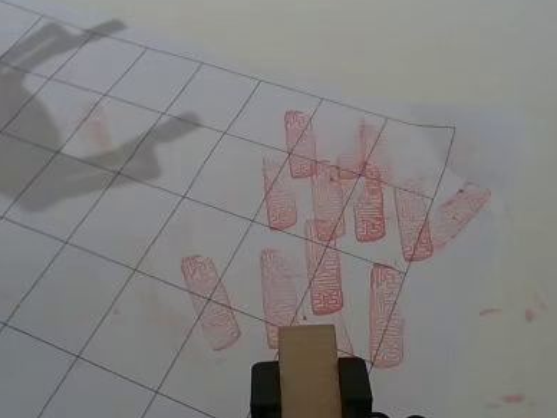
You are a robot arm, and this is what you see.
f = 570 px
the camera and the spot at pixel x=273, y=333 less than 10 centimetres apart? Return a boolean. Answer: false
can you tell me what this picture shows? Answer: a dark gripper holds a tan block over white gridded paper covered in red rectangular stamp prints, with a shadow falling across the left side.
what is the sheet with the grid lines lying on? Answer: a pale, whitish table surface
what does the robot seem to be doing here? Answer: it seems to be pressing a block held in its gripper onto paper to make red stamp marks.
